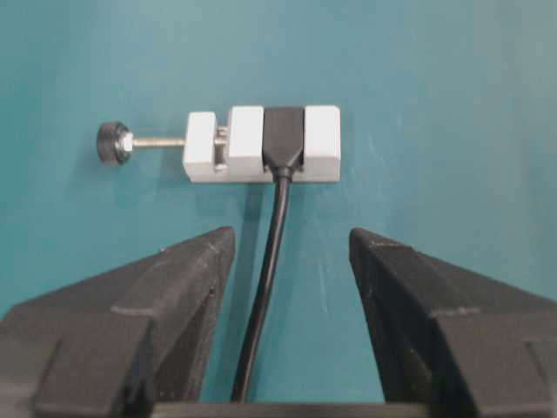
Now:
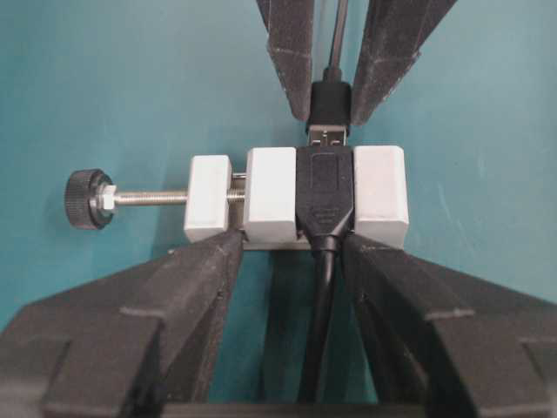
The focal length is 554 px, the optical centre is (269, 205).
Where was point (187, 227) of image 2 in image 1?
[185, 162]
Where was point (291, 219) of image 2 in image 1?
[258, 155]
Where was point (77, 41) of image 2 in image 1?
[97, 28]
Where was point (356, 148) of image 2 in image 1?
[306, 107]
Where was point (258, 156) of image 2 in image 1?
[236, 112]
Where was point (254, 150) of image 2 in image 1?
[233, 107]
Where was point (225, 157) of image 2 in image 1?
[213, 114]
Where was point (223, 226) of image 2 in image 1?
[210, 161]
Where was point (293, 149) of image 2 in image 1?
[262, 107]
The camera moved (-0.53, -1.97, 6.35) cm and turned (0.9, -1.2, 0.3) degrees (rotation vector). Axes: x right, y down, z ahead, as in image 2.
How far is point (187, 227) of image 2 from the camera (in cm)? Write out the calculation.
Match in image 1: (185, 162)
Lens distortion: small
With the camera's turn undone = (185, 162) rotated by (-0.9, 1.2, -0.3) degrees = (197, 171)
Parallax in y = 171 − 227 = -56 px
Pixels from centre = 171 − 205 = -34 px
Depth = (focal length × move down − pixels from centre × move ahead) / parallax = (554 × (-1.97) − (-34) × 6.35) / (-56) = (-1091.38 − (-215.9)) / (-56) = -875.48 / (-56) = 15.6 cm
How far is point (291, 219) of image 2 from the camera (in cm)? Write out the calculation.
Match in image 1: (258, 155)
Lens distortion: small
With the camera's turn undone = (258, 155) rotated by (-0.9, 1.2, -0.3) degrees = (269, 164)
Parallax in y = 164 − 219 = -55 px
Pixels from centre = 164 − 205 = -41 px
Depth = (focal length × move down − pixels from centre × move ahead) / parallax = (554 × (-1.97) − (-41) × 6.35) / (-55) = (-1091.38 − (-260.35)) / (-55) = -831.03 / (-55) = 15.1 cm
